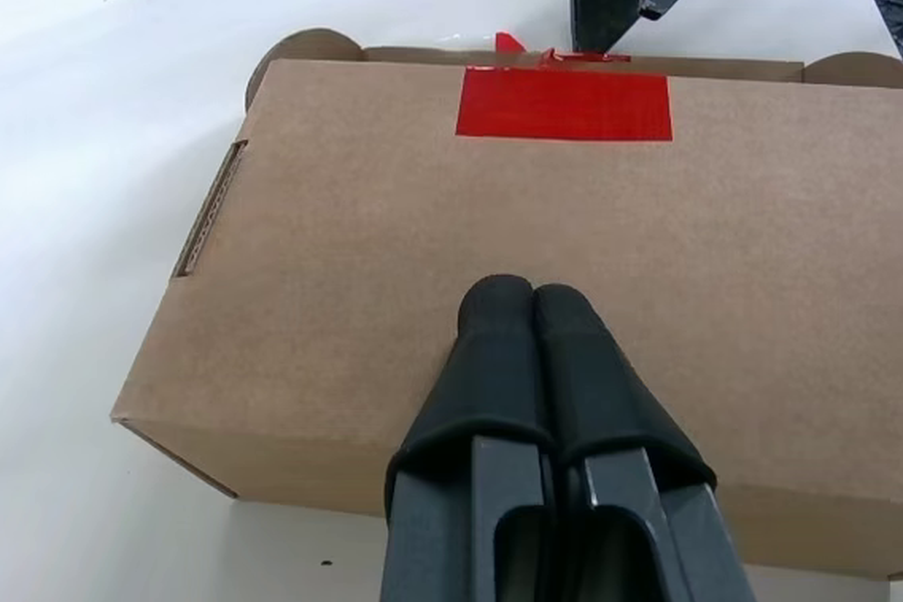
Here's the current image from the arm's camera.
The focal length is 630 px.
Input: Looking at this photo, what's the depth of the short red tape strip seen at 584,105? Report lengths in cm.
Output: ~13 cm.
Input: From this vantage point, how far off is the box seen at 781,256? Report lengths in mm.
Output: ~112 mm.
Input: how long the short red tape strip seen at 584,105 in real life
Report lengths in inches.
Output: ~2 in.
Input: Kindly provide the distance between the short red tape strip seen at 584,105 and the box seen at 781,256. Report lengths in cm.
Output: ~5 cm.
